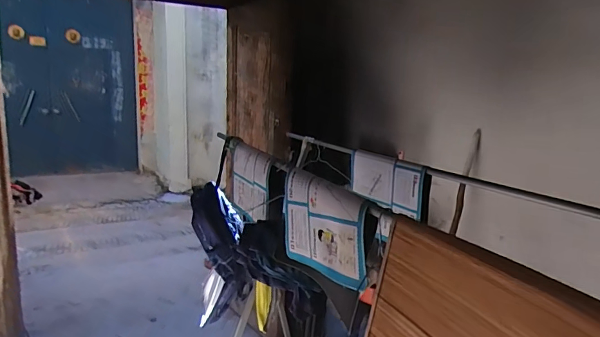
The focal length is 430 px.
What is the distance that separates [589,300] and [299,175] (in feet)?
2.559

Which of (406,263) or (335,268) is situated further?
(335,268)

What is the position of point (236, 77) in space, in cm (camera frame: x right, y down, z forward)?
(-37.2, -53.5, 254.9)

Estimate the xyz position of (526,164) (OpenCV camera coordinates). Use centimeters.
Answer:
(95.9, -1.8, 183.9)

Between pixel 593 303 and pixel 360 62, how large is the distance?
83.52 inches

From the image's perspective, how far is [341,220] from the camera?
3.231ft

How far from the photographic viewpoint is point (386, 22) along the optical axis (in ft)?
7.441

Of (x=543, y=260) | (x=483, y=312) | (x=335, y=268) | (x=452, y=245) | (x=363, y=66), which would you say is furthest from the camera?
(x=363, y=66)

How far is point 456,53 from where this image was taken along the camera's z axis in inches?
76.68

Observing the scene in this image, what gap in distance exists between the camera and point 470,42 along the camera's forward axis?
6.127 feet

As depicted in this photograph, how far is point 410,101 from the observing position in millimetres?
2228

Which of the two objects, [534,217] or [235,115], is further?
[235,115]

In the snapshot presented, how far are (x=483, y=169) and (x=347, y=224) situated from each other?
121.2 cm

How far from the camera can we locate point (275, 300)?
2176 millimetres

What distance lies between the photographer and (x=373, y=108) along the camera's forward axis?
2466 mm

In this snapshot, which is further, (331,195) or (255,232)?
(255,232)

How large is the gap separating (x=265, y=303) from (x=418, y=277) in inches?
53.19

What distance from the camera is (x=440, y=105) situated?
2.082m

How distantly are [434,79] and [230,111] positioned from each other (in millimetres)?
1247

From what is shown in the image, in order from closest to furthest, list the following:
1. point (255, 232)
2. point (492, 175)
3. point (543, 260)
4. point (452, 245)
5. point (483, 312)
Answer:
point (483, 312)
point (452, 245)
point (255, 232)
point (543, 260)
point (492, 175)

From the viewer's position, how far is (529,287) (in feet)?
1.923

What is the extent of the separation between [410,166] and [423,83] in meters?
0.820

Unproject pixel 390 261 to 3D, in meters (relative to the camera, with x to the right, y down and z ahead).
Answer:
(0.175, 0.180, 0.841)
